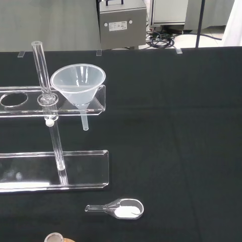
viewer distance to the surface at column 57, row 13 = 170cm
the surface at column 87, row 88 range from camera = 52cm
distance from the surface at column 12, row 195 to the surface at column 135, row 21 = 132cm
